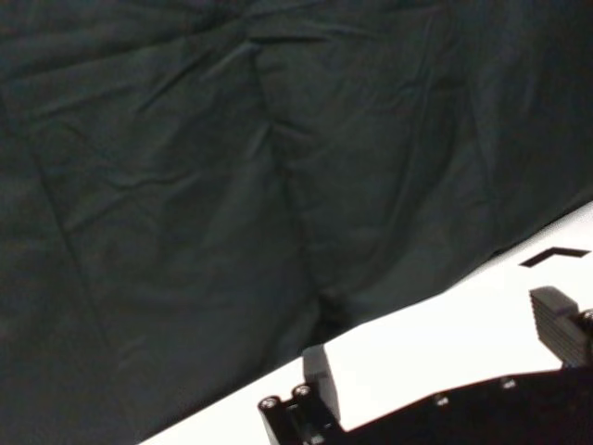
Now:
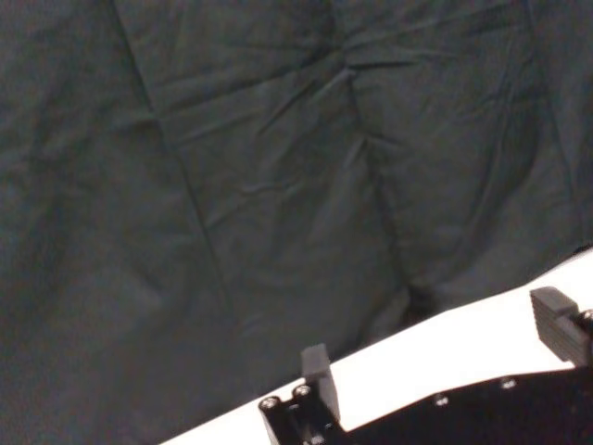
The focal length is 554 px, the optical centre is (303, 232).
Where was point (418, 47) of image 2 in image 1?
[330, 21]
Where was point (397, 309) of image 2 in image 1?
[308, 323]
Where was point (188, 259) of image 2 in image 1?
[43, 271]
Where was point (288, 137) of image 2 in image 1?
[177, 119]
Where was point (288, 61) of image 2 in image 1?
[176, 24]
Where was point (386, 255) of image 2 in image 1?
[295, 262]
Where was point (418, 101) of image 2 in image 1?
[330, 84]
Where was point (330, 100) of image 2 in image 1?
[228, 77]
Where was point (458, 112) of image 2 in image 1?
[374, 99]
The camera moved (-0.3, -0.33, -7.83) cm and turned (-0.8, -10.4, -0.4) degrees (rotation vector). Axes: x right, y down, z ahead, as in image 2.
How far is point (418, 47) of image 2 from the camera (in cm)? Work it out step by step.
Same point in image 1: (330, 21)
Lens distortion: small
With the camera's turn undone = (330, 21) rotated by (0.8, 10.4, 0.4) degrees = (435, 7)
Disparity in y = 7 - 47 = -40 px
Pixels from centre = 7 - 232 = -225 px
Depth = (focal length * move down - pixels from centre * move ahead) / disparity = (554 * (-0.33) - (-225) * (-7.83)) / (-40) = (-182.82 - 1761.75) / (-40) = -1944.57 / (-40) = 48.6 cm
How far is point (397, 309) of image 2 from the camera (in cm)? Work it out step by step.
Same point in image 1: (308, 323)
Lens distortion: small
With the camera's turn undone = (308, 323) rotated by (0.8, 10.4, 0.4) degrees = (409, 317)
Disparity in x = 409 - 397 = 12 px
Pixels from centre = 409 - 303 = 106 px
Depth = (focal length * move right - pixels from centre * move ahead) / disparity = (554 * (-0.3) - 106 * (-7.83)) / 12 = (-166.2 - (-829.98)) / 12 = 663.78 / 12 = 55.3 cm
